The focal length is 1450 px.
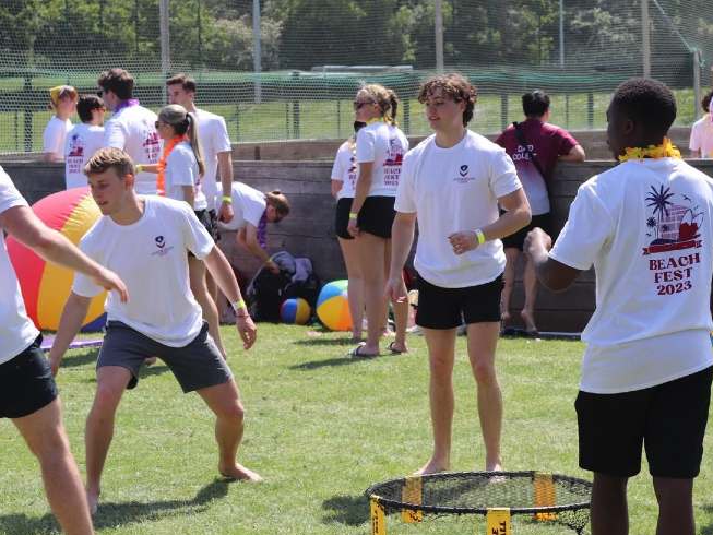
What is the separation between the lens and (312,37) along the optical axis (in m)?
24.4

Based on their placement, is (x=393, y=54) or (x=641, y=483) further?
(x=393, y=54)

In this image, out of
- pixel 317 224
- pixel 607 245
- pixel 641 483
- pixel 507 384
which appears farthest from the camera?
pixel 317 224

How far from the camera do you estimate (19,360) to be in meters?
4.87

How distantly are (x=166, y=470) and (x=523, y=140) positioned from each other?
5258 mm

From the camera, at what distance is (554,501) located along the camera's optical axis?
6.16 metres

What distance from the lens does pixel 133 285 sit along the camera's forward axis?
21.1ft

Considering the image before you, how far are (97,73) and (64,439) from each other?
16.9m

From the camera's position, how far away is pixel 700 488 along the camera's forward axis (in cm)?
668

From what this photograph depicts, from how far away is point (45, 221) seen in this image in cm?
1162

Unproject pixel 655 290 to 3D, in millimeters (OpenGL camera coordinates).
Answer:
(917, -72, -4455)

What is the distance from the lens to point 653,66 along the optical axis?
81.2 ft

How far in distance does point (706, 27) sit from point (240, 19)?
9.07m

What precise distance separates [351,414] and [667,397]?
14.0 ft

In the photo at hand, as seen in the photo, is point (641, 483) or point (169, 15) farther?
point (169, 15)

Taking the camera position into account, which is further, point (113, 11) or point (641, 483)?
point (113, 11)

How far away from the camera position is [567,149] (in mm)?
11542

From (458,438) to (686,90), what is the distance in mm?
18431

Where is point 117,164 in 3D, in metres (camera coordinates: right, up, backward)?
(-1.05, 0.45, -6.32)

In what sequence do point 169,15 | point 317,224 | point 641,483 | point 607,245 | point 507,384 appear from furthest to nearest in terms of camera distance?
point 169,15 → point 317,224 → point 507,384 → point 641,483 → point 607,245

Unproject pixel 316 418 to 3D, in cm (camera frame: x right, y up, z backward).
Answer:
(-24, -89, -850)

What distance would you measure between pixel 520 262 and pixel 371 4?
14.0 metres

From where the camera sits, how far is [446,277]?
22.2 feet
